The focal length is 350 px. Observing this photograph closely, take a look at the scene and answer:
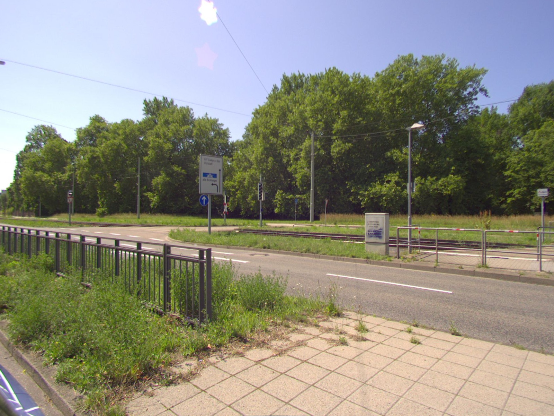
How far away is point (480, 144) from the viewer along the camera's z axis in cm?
4487

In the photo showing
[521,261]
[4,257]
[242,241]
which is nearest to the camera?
[4,257]

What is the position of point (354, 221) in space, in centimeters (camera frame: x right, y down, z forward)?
(866, 148, 3862)

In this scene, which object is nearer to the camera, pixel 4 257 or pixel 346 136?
pixel 4 257

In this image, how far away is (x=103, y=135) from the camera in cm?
7854

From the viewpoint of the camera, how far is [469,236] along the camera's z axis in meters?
18.7

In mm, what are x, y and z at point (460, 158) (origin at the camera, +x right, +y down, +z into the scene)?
(23961, -6274, 45008)

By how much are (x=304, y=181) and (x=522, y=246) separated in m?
33.8

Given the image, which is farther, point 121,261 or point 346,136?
point 346,136

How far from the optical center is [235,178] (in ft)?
185

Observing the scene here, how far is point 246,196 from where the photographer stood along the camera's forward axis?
56.9m

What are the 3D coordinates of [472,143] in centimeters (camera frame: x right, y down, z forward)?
(2587, -839, 4576)

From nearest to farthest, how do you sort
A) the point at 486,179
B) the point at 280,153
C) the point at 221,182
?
the point at 221,182, the point at 486,179, the point at 280,153

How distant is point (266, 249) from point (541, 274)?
9.24m

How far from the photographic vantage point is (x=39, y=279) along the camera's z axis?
6.89 m

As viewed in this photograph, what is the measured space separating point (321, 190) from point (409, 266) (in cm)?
3621

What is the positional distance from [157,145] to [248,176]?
2613 cm

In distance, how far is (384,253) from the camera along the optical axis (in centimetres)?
1162

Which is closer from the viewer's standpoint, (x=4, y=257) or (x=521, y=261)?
(x=4, y=257)

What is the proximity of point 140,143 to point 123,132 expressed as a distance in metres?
3.97

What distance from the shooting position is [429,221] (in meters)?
35.8

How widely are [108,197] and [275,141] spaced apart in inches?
1567

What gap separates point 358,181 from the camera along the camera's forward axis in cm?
4646
